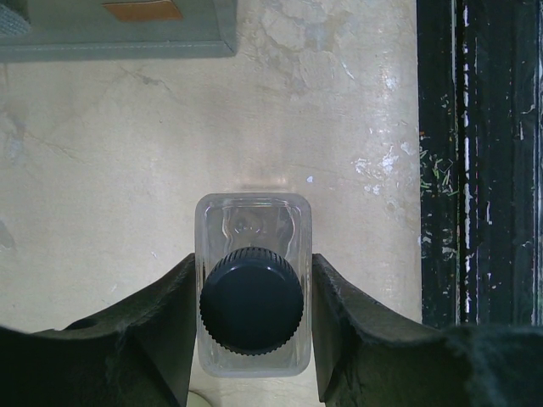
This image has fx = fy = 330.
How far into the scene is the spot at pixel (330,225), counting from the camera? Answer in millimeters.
293mm.

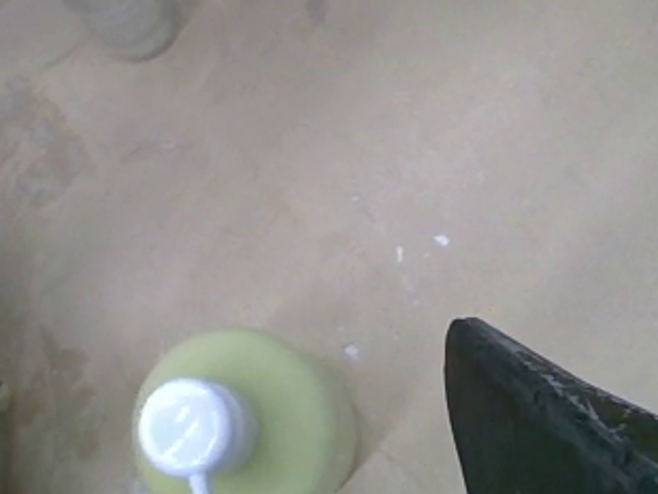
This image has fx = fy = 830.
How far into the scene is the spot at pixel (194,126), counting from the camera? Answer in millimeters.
455mm.

